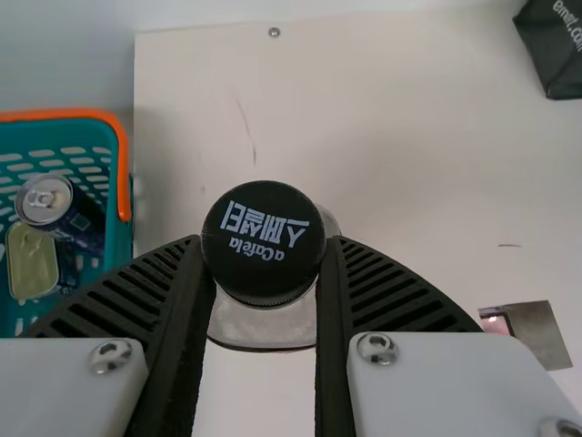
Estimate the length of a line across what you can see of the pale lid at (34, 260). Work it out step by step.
Real size ≈ 5.7 cm
Edge pixels: (7, 263), (57, 258)
Size in the image = √((57 - 7)² + (263 - 258)²) = 50 px
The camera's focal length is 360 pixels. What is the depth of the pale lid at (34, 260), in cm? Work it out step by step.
Distance from the camera = focal length × real size / size in the image = 360 × 5.7 / 50 = 41.0 cm
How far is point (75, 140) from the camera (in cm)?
36.5
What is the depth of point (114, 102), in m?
0.527
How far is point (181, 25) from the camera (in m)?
0.429
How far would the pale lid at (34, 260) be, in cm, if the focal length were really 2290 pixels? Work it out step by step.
Distance from the camera = focal length × real size / size in the image = 2290 × 5.7 / 50 = 261.1 cm
